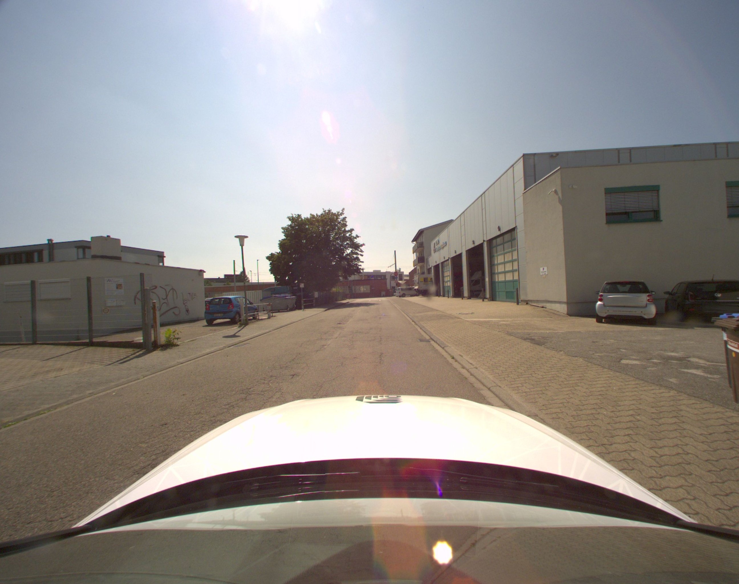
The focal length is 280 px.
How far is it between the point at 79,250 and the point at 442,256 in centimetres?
5385

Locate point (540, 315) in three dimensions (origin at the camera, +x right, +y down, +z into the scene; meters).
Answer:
(7.69, 1.14, 12.79)

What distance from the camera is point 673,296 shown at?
39.5 feet

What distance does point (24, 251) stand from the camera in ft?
144

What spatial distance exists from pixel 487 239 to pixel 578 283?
9.74 m

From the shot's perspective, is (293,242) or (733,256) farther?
(293,242)

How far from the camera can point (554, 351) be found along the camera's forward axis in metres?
5.68

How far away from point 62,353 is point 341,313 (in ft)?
45.6

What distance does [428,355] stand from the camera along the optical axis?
657cm

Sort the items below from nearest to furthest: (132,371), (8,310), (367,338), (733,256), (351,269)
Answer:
(132,371), (367,338), (733,256), (8,310), (351,269)

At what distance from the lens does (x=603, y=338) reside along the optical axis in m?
6.95

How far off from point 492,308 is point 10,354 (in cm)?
1927

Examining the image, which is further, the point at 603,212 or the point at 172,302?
the point at 172,302

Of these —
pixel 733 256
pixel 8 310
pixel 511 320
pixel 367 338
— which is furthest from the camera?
pixel 8 310

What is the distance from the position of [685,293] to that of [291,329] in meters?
15.0

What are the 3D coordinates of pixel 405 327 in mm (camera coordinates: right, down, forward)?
(1274, 1534, 11451)

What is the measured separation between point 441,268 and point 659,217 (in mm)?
25860

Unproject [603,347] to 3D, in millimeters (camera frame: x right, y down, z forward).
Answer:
(4838, 1197, 5840)

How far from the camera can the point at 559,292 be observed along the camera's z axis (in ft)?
43.5

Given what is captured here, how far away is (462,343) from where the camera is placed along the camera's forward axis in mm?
7423

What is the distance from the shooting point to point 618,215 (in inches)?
613

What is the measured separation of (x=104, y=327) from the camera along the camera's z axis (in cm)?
1288
